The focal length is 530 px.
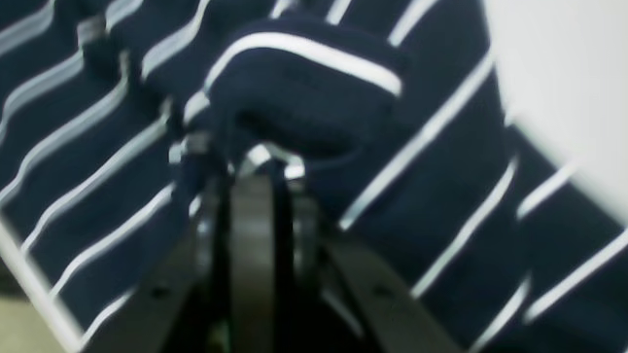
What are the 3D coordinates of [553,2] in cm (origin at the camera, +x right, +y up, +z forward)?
(9.0, 6.5, 22.1)

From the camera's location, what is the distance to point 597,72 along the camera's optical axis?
0.214 metres

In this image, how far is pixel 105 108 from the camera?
9.27 inches

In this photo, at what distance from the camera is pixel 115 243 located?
0.223 meters

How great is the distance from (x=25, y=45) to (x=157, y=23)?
0.070 meters

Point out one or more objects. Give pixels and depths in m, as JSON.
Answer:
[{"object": "shirt", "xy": [82, 36], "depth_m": 0.242}]

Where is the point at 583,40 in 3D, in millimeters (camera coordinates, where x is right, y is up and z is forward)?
(101, 50, 217)

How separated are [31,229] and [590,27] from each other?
0.808ft

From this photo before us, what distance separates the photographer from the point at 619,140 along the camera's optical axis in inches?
8.22

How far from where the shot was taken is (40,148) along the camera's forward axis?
23.8 cm

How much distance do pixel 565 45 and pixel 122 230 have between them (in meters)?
0.192

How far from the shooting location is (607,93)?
21.2 cm

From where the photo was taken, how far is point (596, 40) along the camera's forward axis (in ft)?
0.710

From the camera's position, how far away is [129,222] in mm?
223
